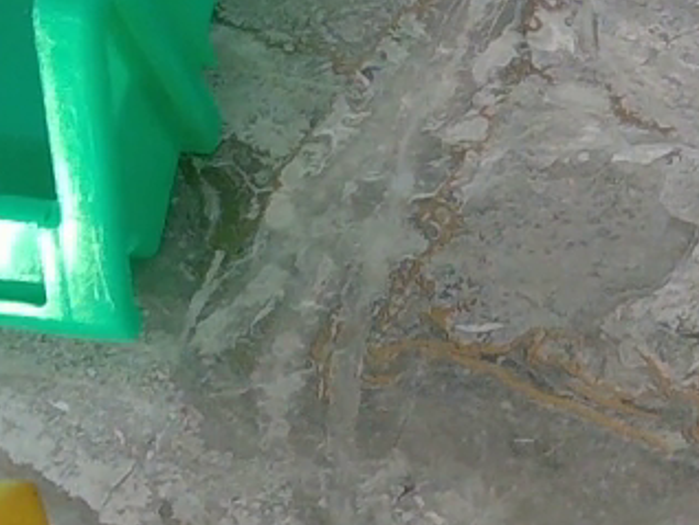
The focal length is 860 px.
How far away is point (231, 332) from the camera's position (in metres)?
0.200

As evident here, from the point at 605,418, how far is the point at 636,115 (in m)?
0.075

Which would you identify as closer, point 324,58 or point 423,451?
point 423,451

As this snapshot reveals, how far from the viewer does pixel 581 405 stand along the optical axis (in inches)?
7.21

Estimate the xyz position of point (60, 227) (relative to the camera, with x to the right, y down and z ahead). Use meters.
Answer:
(-0.053, -0.007, 0.162)

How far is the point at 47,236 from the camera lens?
0.164 meters

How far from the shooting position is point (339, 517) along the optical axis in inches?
7.20

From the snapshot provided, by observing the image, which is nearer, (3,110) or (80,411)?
(80,411)

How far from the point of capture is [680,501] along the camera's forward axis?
174mm

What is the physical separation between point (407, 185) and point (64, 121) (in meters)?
0.084

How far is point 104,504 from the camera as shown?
19.1cm

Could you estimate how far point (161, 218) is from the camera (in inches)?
8.08

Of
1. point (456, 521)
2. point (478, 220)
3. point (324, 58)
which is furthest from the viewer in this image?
point (324, 58)

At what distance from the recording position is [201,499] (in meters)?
0.188

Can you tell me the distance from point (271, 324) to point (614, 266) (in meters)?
0.079

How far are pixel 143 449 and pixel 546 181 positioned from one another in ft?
0.357

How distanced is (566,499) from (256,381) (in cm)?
7.1

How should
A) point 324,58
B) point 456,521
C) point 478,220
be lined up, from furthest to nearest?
1. point 324,58
2. point 478,220
3. point 456,521

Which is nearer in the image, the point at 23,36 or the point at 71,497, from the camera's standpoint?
the point at 71,497

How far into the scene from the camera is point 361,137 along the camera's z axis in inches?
8.34

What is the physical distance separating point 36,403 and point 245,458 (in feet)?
0.163

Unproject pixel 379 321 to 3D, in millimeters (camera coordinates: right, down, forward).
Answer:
(7, 13, 196)

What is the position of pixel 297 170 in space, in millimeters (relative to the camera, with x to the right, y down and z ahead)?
(-12, -23, 211)
